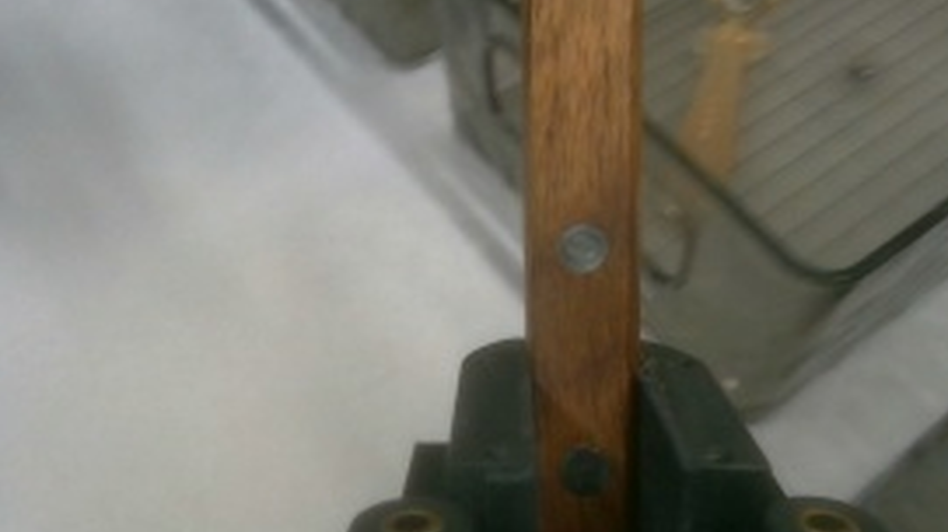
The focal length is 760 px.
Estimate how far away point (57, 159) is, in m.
0.275
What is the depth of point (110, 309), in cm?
24.4
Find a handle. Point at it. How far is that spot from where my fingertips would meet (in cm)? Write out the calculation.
Where the fingertips would meet: pixel (569, 394), depth ≈ 11.2 cm
Handle: pixel (582, 194), depth ≈ 8.1 cm
Forward = object depth − fingertip depth = 8.1 − 11.2 = -3.1 cm
Right of the fingertips ≈ -0.1 cm
Down from the fingertips ≈ -2.3 cm
Distance = √(forward² + right² + down²) = √((-3.1)² + (-0.1)² + (-2.3)²) = 3.9 cm
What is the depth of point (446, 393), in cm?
22.4
